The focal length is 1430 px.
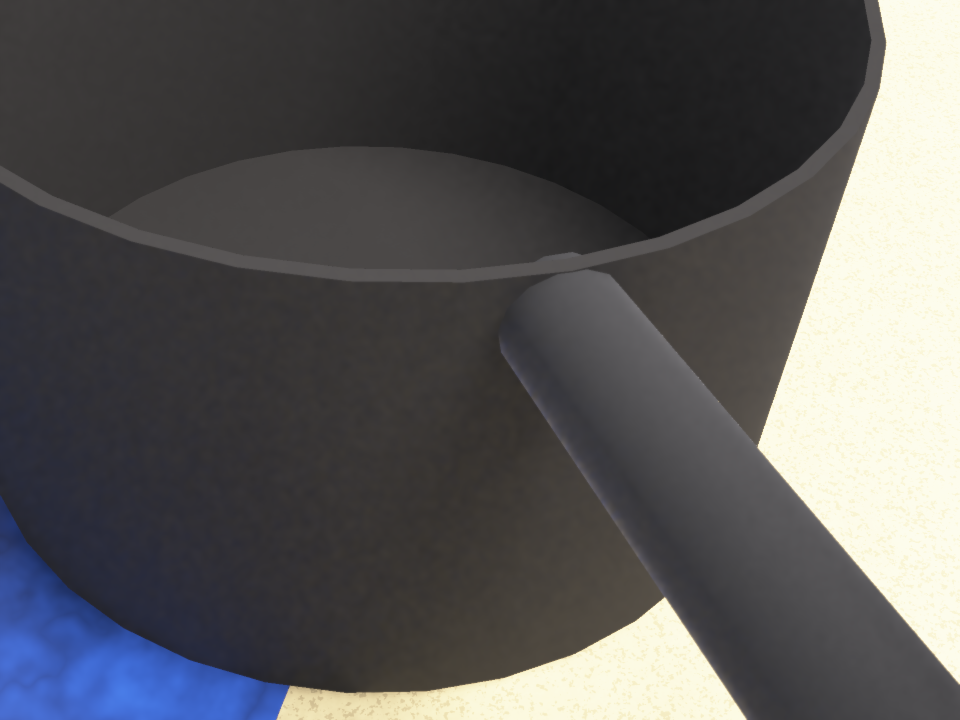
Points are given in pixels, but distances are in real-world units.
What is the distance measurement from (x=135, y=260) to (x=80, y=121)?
0.17 metres

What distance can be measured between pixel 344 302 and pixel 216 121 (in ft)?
0.68

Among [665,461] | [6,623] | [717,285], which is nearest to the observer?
[665,461]

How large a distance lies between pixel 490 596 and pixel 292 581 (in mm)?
39

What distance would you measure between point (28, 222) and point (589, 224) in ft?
0.69

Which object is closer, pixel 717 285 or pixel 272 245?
pixel 717 285

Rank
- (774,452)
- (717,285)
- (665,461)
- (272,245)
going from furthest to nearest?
(272,245), (774,452), (717,285), (665,461)

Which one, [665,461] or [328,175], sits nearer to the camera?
[665,461]

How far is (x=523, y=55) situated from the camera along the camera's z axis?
40.6 cm

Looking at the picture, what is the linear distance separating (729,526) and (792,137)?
0.597 ft

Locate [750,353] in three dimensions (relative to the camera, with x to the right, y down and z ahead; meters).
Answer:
(0.052, -0.001, 0.273)

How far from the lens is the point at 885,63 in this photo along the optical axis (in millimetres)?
500

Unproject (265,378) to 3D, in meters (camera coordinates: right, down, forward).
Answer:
(-0.035, 0.003, 0.235)

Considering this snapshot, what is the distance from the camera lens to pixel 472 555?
27.0 centimetres

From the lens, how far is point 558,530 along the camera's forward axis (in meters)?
0.27

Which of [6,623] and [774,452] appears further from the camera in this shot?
[774,452]

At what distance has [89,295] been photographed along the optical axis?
0.23 meters

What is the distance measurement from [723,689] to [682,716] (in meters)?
0.01

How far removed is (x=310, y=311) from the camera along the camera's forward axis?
0.22 metres

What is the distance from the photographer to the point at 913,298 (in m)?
0.41

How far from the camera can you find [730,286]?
24.8 cm

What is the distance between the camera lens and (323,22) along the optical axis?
404mm

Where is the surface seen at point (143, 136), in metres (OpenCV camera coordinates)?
(-0.093, -0.062, 0.397)
